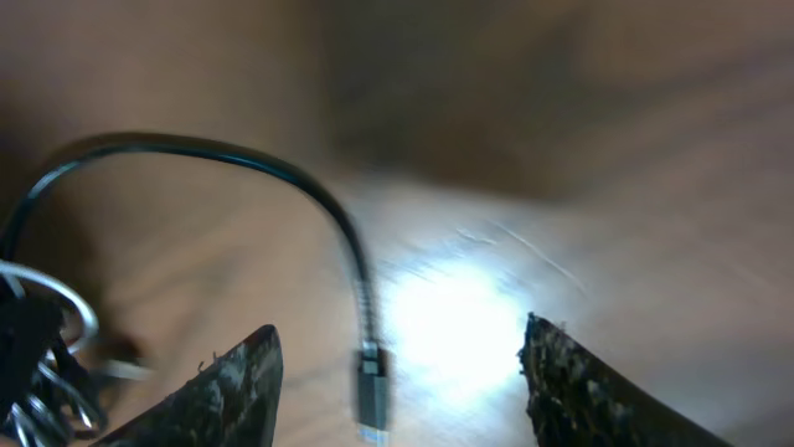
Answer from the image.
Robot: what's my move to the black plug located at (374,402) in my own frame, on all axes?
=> Left 0.009 metres; down 0.072 metres; forward 0.053 metres
